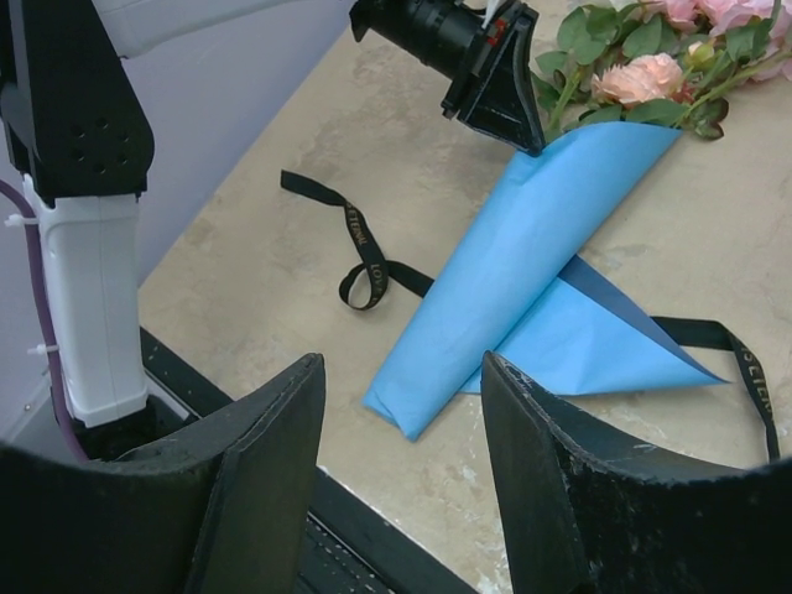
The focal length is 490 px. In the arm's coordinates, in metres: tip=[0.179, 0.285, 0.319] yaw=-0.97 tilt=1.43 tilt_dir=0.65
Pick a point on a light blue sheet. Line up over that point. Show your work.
Light blue sheet: pixel (515, 293)
Spot straight below the gripper: (538, 506)
Error right in the picture ≈ 0.009 m (measured parallel to the ground, though from here the point appears left of the landing spot)
Error up in the picture ≈ 0.173 m
Picture right, in the arm's axes = (cos(yaw), sin(yaw)) = (cos(-0.97), sin(-0.97)) = (0.565, -0.825)
Picture up, in the arm's axes = (-sin(yaw), cos(yaw)) = (0.825, 0.565)
Move = error right × picture right + error up × picture up = 0.009 × (0.565, -0.825) + 0.173 × (0.825, 0.565) = (0.148, 0.090) m
Target = tip + move = (0.179, 0.285) + (0.148, 0.090) = (0.327, 0.375) m
Distance to move = √(0.148² + 0.090²) = 0.173 m
Lined up before moving (within 0.02 m)? 0.173 ≥ 0.02, so no
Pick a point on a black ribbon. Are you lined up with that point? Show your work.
Black ribbon: pixel (688, 333)
Spot straight below the gripper: (538, 506)
Error right in the picture ≈ 0.143 m
Error up in the picture ≈ 0.127 m
Picture right, in the arm's axes = (cos(yaw), sin(yaw)) = (cos(-0.97), sin(-0.97)) = (0.565, -0.825)
Picture up, in the arm's axes = (-sin(yaw), cos(yaw)) = (0.825, 0.565)
Move = error right × picture right + error up × picture up = 0.143 × (0.565, -0.825) + 0.127 × (0.825, 0.565) = (0.186, -0.046) m
Target = tip + move = (0.179, 0.285) + (0.186, -0.046) = (0.365, 0.239) m
Distance to move = √(0.186² + (-0.046)²) = 0.192 m
Lined up (within 0.02 m)? 0.192 ≥ 0.02, so no
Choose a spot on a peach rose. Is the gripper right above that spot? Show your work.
Peach rose: pixel (650, 77)
Spot straight below the gripper: (538, 506)
Error right in the picture ≈ 0.164 m
Error up in the picture ≈ 0.352 m
Picture right, in the arm's axes = (cos(yaw), sin(yaw)) = (cos(-0.97), sin(-0.97)) = (0.565, -0.825)
Picture up, in the arm's axes = (-sin(yaw), cos(yaw)) = (0.825, 0.565)
Move = error right × picture right + error up × picture up = 0.164 × (0.565, -0.825) + 0.352 × (0.825, 0.565) = (0.383, 0.064) m
Target = tip + move = (0.179, 0.285) + (0.383, 0.064) = (0.562, 0.349) m
Distance to move = √(0.383² + 0.064²) = 0.388 m
Lined up (within 0.02 m)? 0.388 ≥ 0.02, so no
